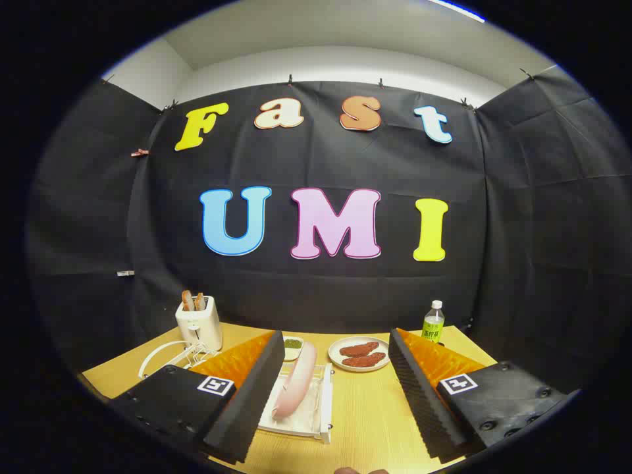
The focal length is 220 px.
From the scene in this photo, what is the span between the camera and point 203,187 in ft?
2.697

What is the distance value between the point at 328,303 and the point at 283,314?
191 mm

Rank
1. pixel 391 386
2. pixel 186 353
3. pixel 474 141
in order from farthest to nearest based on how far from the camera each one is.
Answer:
pixel 474 141
pixel 186 353
pixel 391 386

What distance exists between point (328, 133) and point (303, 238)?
522 millimetres

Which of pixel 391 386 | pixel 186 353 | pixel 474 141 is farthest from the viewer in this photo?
pixel 474 141

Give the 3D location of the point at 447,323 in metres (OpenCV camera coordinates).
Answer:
(0.608, 0.467, 0.796)

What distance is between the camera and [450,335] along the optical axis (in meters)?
0.598

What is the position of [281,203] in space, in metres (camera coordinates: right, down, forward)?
(-0.134, -0.146, 0.811)

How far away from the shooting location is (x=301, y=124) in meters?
0.821

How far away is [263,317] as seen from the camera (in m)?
0.807

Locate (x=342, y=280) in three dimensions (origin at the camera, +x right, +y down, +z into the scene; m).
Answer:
(0.097, 0.190, 0.798)

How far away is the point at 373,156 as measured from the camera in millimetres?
818

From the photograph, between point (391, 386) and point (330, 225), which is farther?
point (330, 225)

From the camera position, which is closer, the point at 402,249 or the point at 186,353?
the point at 186,353

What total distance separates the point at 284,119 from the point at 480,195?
40.09 inches

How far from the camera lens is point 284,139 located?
0.821 meters

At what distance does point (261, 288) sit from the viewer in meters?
0.808

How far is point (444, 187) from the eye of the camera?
0.814 metres

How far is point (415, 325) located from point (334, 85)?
4.471 ft

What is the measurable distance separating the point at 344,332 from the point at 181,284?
766 millimetres

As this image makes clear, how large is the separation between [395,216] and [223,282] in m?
0.762

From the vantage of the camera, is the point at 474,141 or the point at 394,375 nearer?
the point at 394,375

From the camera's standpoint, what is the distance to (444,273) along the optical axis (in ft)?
2.656
